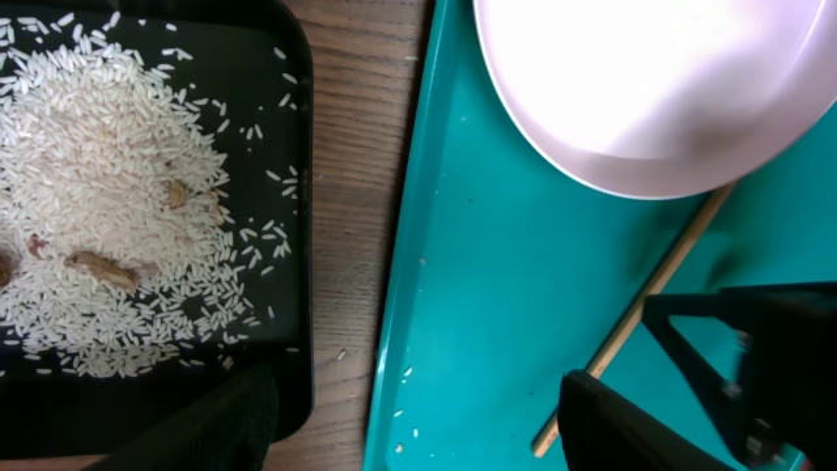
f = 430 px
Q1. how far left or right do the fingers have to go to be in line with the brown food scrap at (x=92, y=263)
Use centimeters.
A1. Estimate: 14.5 centimeters left.

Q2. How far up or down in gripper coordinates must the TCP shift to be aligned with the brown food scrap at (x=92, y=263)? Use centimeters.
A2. Shift 2.1 centimeters down.

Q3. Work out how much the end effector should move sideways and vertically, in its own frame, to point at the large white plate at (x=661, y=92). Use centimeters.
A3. You'd move 11.4 centimeters right and 4.6 centimeters up.

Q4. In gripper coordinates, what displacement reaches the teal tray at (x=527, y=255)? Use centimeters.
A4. You'd move 5.7 centimeters right, 3.4 centimeters down and 12.4 centimeters forward.

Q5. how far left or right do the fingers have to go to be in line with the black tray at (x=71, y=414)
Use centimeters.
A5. Estimate: 16.2 centimeters left.

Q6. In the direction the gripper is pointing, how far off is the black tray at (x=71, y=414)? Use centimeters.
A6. Roughly 6.9 centimeters ahead of the tips.

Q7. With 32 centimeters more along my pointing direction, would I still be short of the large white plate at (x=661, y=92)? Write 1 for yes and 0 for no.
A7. 0

